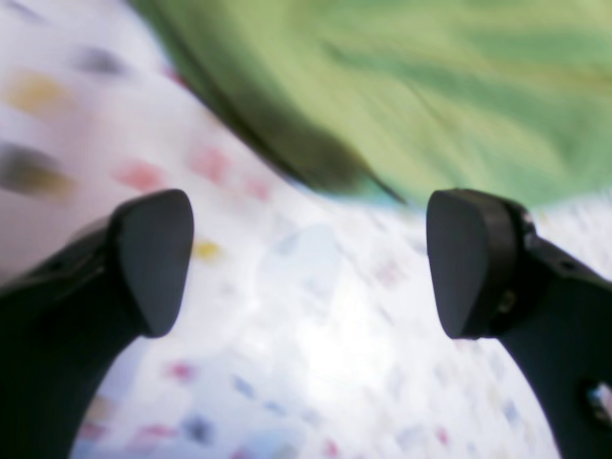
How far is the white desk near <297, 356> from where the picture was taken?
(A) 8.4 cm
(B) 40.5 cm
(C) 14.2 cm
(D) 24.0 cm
(C)
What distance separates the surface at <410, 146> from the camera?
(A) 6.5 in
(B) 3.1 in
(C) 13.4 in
(A)
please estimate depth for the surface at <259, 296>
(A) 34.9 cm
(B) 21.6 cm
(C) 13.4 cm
(C)
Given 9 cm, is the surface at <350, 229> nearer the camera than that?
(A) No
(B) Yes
(A)
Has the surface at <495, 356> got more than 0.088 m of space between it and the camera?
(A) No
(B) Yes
(B)
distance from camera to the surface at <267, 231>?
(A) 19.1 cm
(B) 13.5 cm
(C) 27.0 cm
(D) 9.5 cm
(B)
